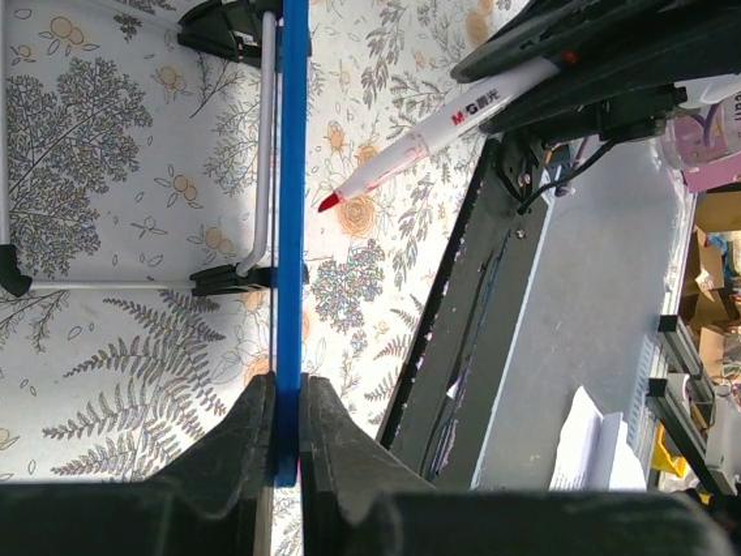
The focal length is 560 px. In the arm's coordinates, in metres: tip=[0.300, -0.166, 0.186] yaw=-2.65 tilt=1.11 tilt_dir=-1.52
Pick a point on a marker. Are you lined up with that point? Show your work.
Marker: pixel (497, 90)
Where the gripper would land if lowered straight down: (72, 375)
Error right in the picture ≈ 0.047 m
Error up in the picture ≈ 0.085 m
Picture right, in the arm's axes = (cos(yaw), sin(yaw)) = (cos(-2.65), sin(-2.65)) = (-0.882, -0.472)
Picture up, in the arm's axes = (-sin(yaw), cos(yaw)) = (0.472, -0.882)
Move = error right × picture right + error up × picture up = 0.047 × (-0.882, -0.472) + 0.085 × (0.472, -0.882) = (-0.001, -0.097) m
New position = tip + move = (0.300, -0.166) + (-0.001, -0.097) = (0.299, -0.263) m
Length of the move = √((-0.001)² + (-0.097)²) = 0.097 m
Lined up (within 0.02 m)? 0.097 ≥ 0.02, so no
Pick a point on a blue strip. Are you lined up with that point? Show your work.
Blue strip: pixel (294, 33)
Where the gripper would land if lowered straight down: (72, 375)
Error right in the picture ≈ -0.018 m (measured parallel to the ground, though from here the point appears right of the landing spot)
Error up in the picture ≈ 0.083 m
Picture right, in the arm's axes = (cos(yaw), sin(yaw)) = (cos(-2.65), sin(-2.65)) = (-0.882, -0.472)
Picture up, in the arm's axes = (-sin(yaw), cos(yaw)) = (0.472, -0.882)
Move = error right × picture right + error up × picture up = -0.018 × (-0.882, -0.472) + 0.083 × (0.472, -0.882) = (0.055, -0.065) m
New position = tip + move = (0.300, -0.166) + (0.055, -0.065) = (0.355, -0.231) m
Length of the move = √(0.055² + (-0.065)²) = 0.085 m
Lined up (within 0.02 m)? 0.085 ≥ 0.02, so no
